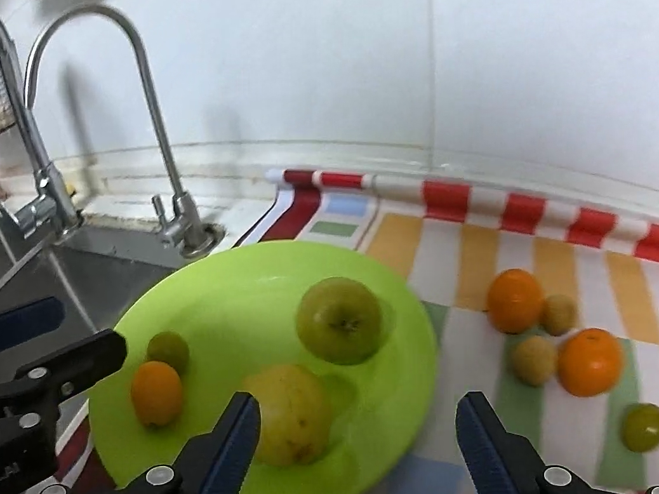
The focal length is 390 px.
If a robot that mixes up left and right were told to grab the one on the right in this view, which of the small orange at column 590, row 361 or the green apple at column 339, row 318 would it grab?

The green apple.

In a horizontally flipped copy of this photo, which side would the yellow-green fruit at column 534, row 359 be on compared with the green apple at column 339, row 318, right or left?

Left.

